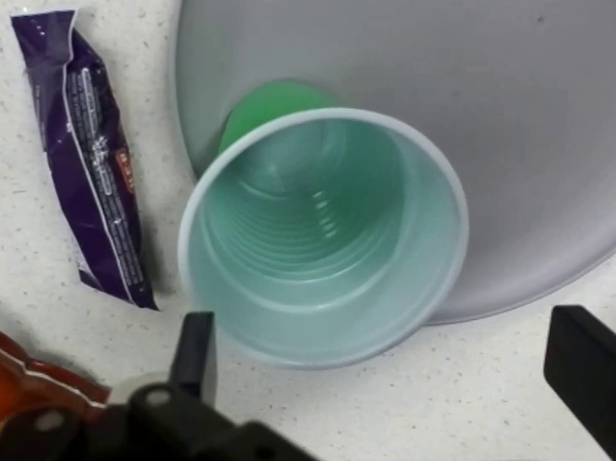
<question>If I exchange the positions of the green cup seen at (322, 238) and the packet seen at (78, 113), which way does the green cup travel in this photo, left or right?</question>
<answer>left</answer>
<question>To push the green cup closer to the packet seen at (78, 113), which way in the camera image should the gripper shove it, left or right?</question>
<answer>left</answer>
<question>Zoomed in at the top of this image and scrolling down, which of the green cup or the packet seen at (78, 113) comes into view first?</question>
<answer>the packet</answer>
